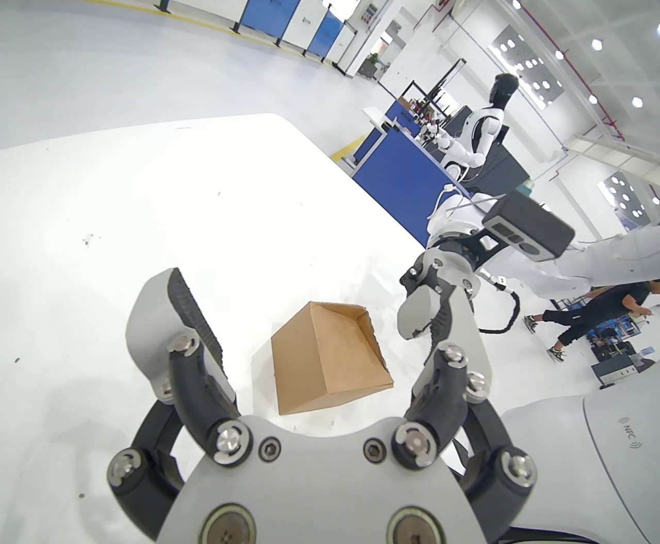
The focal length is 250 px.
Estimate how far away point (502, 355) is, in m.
2.594
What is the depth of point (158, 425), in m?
0.076
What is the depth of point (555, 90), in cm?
462.1
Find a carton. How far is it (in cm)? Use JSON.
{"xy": [319, 360], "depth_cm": 19.7}
